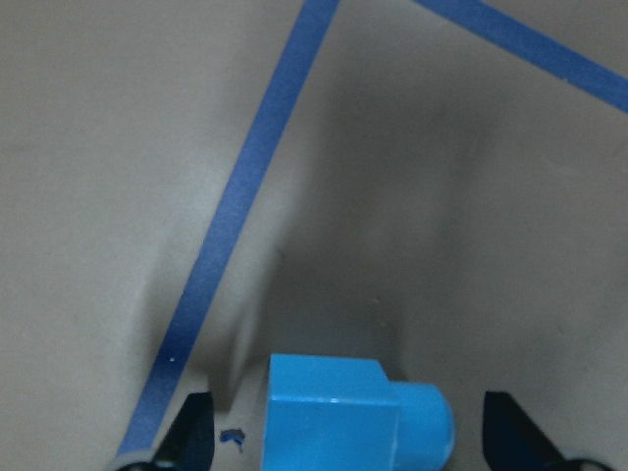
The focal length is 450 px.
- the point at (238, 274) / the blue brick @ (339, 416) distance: 0.056 meters.
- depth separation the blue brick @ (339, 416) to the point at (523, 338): 0.035 meters.
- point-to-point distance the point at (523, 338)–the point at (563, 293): 0.021 meters.
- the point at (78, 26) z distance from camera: 0.138 meters.
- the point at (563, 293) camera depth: 0.162 meters.
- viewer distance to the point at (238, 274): 0.153 meters.
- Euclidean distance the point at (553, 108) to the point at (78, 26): 0.155 meters.
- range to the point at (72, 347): 0.152 meters.
